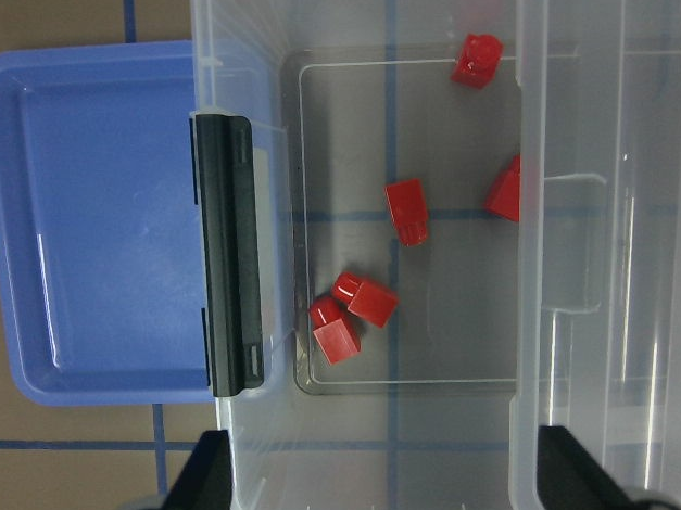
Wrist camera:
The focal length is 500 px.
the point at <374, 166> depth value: 18.4 inches
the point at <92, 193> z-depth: 18.9 inches
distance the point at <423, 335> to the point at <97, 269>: 12.7 inches
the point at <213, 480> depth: 5.0 inches
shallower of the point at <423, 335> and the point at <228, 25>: The point at <228, 25>
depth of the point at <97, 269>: 19.3 inches
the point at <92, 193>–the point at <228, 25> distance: 9.7 inches
